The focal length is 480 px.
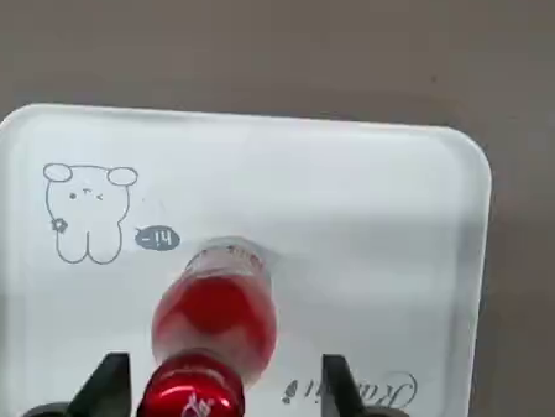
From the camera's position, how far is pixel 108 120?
294 mm

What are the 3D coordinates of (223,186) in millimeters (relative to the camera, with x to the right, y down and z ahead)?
(-34, -14, 299)

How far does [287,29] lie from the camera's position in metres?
0.296

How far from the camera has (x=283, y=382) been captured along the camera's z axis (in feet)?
1.012

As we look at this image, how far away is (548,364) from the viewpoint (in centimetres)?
31.7

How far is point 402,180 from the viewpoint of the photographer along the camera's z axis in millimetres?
301

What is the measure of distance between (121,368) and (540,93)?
11.55 inches

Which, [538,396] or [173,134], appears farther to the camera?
[538,396]

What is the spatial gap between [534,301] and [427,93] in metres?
0.150

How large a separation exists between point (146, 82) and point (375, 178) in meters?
0.154

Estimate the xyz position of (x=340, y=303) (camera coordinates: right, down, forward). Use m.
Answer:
(0.040, 0.061, 0.306)

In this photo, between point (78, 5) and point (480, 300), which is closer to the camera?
point (78, 5)

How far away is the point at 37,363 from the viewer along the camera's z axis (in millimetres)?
301

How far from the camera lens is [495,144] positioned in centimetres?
30.6

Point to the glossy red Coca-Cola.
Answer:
[215, 340]

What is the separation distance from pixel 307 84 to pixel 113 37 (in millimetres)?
123

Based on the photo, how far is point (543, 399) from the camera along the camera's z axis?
319 millimetres
